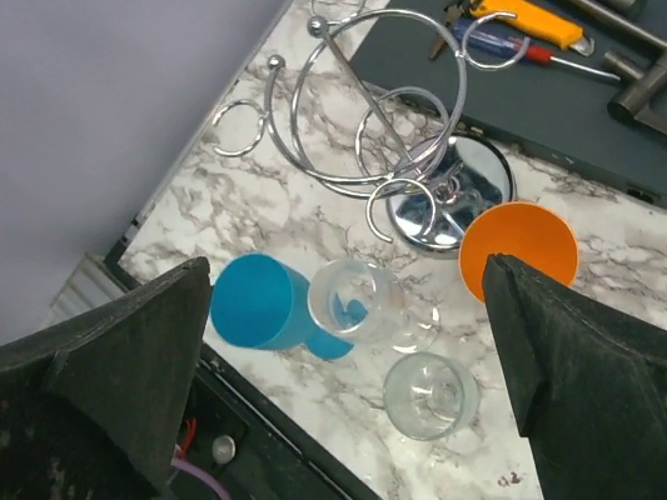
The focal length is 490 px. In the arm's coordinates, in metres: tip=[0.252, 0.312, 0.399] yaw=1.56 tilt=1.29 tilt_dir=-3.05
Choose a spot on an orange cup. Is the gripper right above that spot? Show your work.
Orange cup: pixel (522, 230)
Going straight down, the gripper lands at: (501, 367)
Error right in the image ≈ 0.043 m
Error up in the image ≈ 0.091 m
Image right, in the arm's axes = (cos(yaw), sin(yaw)) = (cos(1.56), sin(1.56)) = (0.011, 1.000)
Image up, in the arm's axes = (-sin(yaw), cos(yaw)) = (-1.000, 0.011)
Move = error right × image right + error up × image up = 0.043 × (0.011, 1.000) + 0.091 × (-1.000, 0.011) = (-0.091, 0.044) m
New position = tip + move = (0.252, 0.312) + (-0.091, 0.044) = (0.161, 0.356) m
Distance to move = √((-0.091)² + 0.044²) = 0.101 m
Lined up (within 0.02 m)? 0.101 ≥ 0.02, so no
